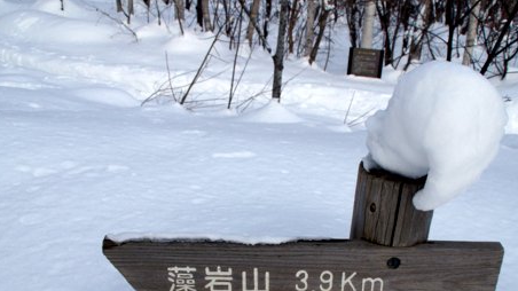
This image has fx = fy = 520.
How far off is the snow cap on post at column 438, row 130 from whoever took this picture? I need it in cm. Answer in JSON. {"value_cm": 91}
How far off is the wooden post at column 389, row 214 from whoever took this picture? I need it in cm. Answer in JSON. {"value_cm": 104}
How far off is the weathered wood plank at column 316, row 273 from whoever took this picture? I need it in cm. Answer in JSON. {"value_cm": 111}
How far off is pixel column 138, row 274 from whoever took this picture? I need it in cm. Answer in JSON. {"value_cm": 111}
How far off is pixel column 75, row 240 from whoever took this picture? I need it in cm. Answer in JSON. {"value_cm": 152}
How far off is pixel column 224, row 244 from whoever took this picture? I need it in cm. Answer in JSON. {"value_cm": 107}
